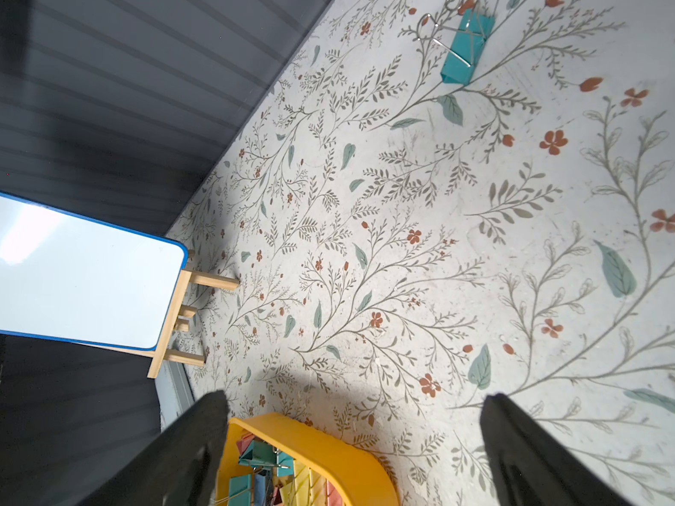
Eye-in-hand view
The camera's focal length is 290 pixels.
The blue binder clip left of the gripper?
[A] No
[B] Yes

A

Looking at this wrist-camera photo, should the end effector go up or down to be pointed right at the blue binder clip?
[A] up
[B] down

A

How far ahead of the fingertips, in the direction they point, is the blue binder clip?
[A] 140 mm
[B] 396 mm
[C] 236 mm

C

